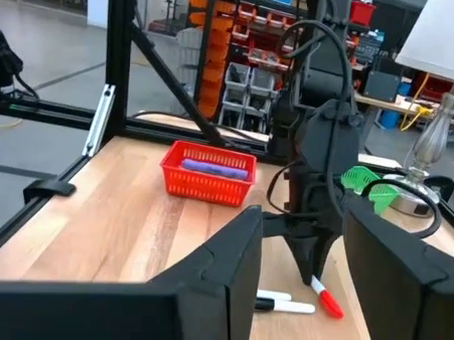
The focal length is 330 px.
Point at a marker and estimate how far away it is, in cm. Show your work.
Location: (328, 303)
Opposite edges: (312, 278), (339, 318)
Size in the image = sqrt((339 - 312)^2 + (318 - 278)^2) = 48 px
Real size ≈ 5.7 cm
Depth = focal length * real size / size in the image = 330 * 5.7 / 48 = 39.2 cm
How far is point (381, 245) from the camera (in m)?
0.076
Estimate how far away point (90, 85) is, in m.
3.273
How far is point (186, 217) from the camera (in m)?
0.494
